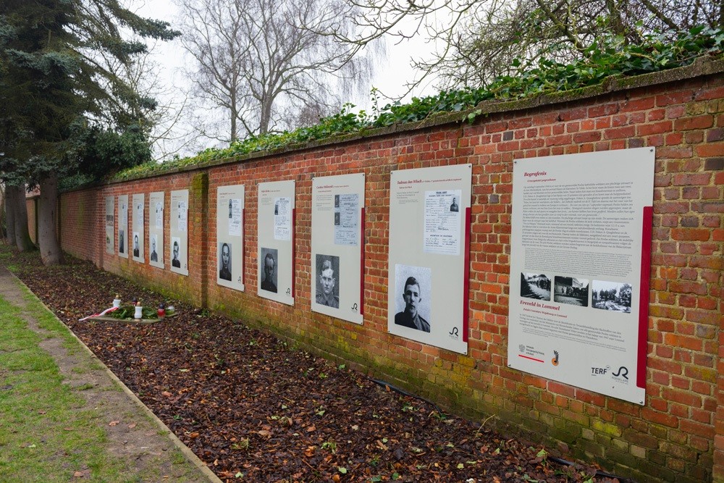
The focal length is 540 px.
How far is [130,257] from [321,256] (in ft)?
30.2

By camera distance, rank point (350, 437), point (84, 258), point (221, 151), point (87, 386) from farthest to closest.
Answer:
point (84, 258), point (221, 151), point (87, 386), point (350, 437)

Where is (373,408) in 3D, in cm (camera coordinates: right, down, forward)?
(11, 156, 507)

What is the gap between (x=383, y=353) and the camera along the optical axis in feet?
18.4

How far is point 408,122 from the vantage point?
5250 millimetres

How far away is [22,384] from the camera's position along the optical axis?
5781 mm

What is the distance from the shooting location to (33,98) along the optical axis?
1483 centimetres

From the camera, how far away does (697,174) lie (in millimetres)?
3160

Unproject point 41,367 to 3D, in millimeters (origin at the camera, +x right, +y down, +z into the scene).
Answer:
(-3783, 1488, 6387)

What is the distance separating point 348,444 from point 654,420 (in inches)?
87.5

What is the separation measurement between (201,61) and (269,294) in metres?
19.2

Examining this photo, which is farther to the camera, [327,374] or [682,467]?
[327,374]

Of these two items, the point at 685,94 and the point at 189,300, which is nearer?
the point at 685,94

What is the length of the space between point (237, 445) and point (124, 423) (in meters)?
1.14

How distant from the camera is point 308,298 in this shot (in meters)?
6.89

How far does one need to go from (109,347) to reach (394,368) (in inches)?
174

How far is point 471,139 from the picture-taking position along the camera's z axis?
458 cm

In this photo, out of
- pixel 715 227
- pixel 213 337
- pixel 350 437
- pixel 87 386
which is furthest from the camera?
pixel 213 337

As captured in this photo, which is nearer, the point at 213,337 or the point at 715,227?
the point at 715,227

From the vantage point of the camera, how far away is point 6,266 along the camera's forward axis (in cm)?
1762

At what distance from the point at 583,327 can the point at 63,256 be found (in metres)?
18.8

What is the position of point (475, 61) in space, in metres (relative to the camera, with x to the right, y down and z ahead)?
(1.50, -2.39, 7.18)

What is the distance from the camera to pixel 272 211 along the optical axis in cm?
765
